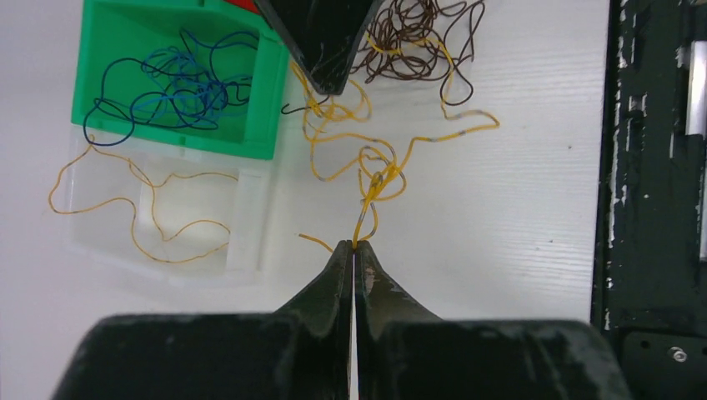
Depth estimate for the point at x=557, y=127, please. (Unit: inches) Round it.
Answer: It's about 12 inches away.
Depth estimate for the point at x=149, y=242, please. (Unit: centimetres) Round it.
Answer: About 40 centimetres.
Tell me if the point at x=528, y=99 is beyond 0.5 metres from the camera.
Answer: no
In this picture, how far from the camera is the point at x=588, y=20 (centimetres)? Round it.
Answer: Roughly 29 centimetres.
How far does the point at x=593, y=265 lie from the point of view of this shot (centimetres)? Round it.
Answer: Maybe 30 centimetres.
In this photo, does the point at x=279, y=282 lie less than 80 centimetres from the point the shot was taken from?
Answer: yes
